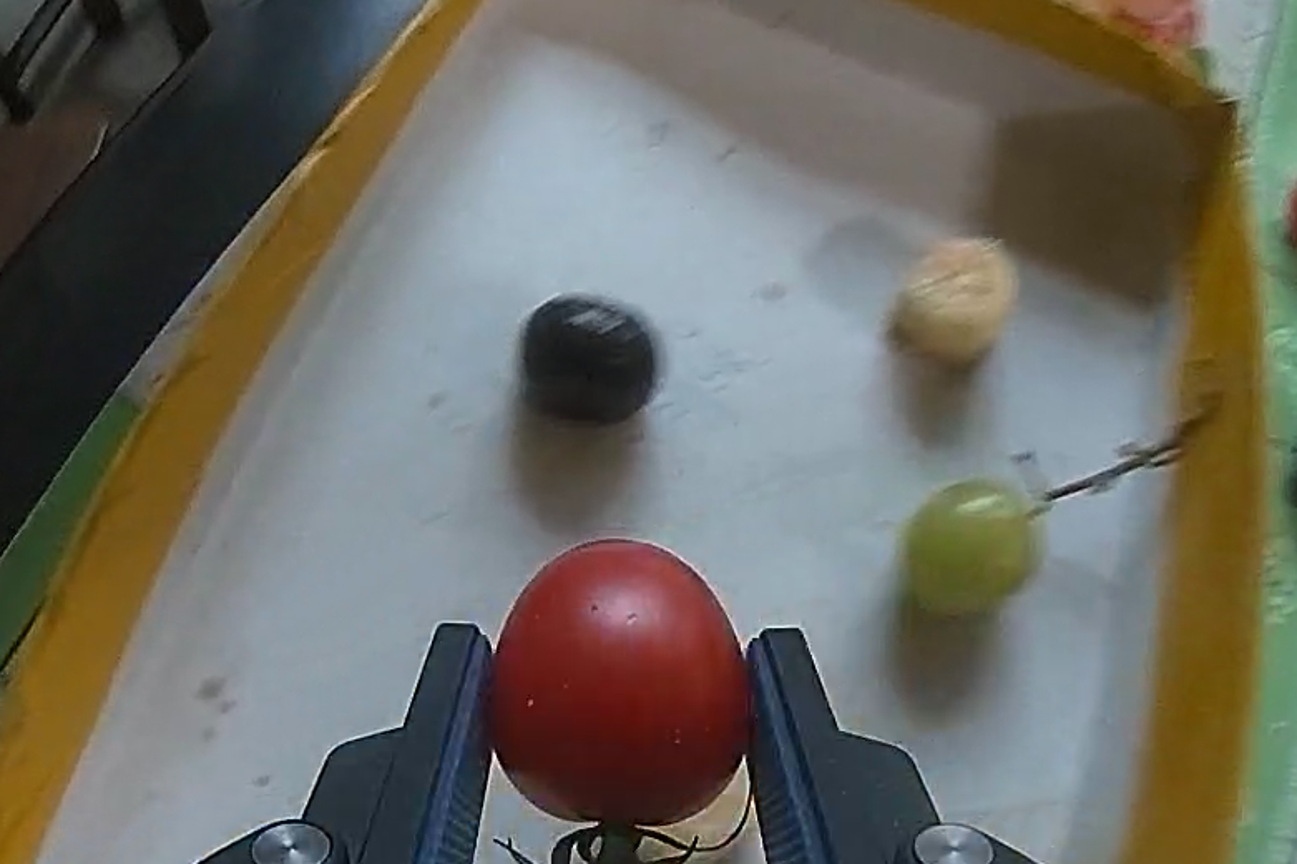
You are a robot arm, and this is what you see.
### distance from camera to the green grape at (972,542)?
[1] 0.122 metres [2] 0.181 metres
[2] 0.181 metres

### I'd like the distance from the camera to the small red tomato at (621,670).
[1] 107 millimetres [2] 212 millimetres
[1] 107 millimetres

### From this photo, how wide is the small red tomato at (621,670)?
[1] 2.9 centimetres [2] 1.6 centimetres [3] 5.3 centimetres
[1] 2.9 centimetres

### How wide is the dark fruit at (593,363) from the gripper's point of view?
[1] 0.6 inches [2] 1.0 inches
[2] 1.0 inches

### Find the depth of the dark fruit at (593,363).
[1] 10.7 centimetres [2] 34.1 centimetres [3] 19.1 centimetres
[3] 19.1 centimetres

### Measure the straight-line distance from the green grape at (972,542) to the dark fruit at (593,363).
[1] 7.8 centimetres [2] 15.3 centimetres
[1] 7.8 centimetres

